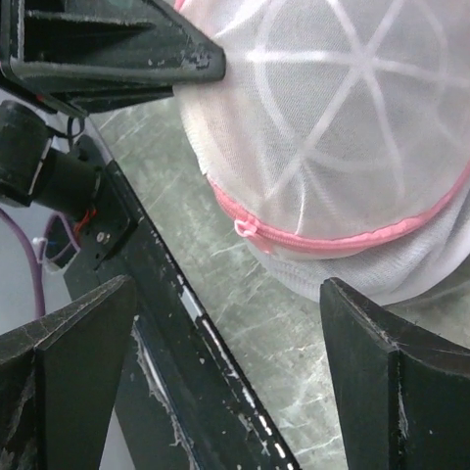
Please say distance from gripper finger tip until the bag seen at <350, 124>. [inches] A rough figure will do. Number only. 3
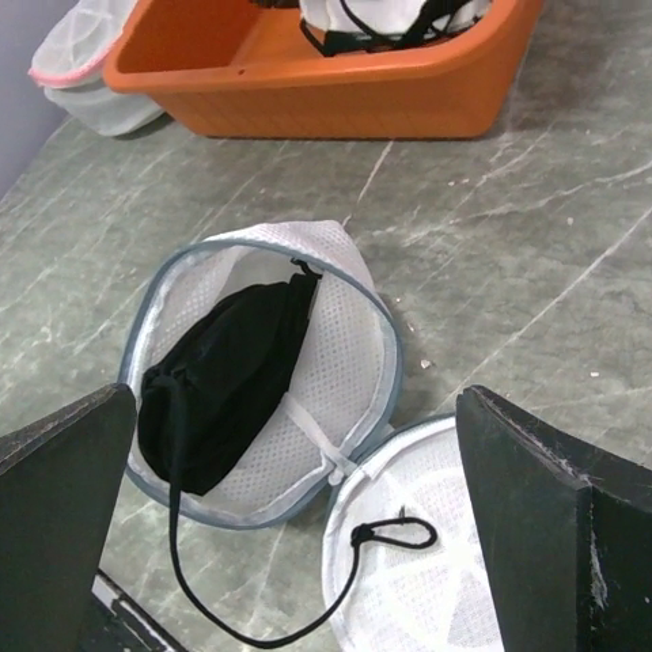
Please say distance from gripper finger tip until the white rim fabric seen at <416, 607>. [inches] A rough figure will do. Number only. 8
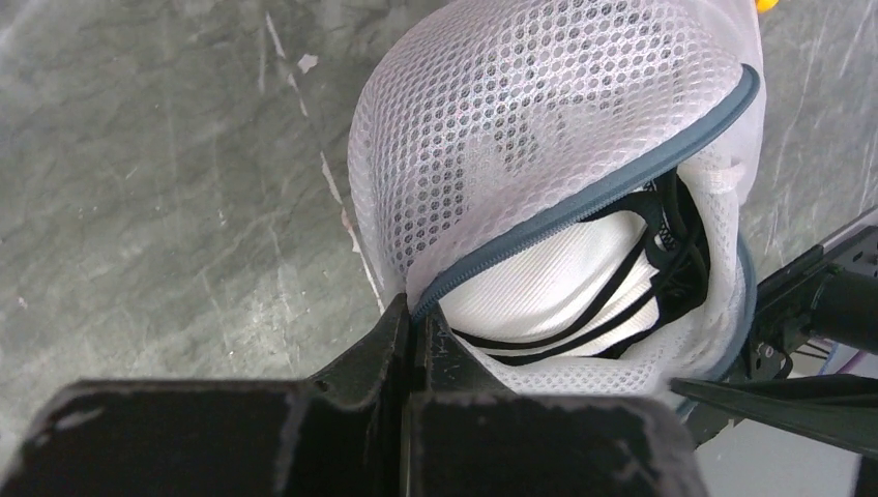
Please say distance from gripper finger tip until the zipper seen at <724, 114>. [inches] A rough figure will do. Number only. 4
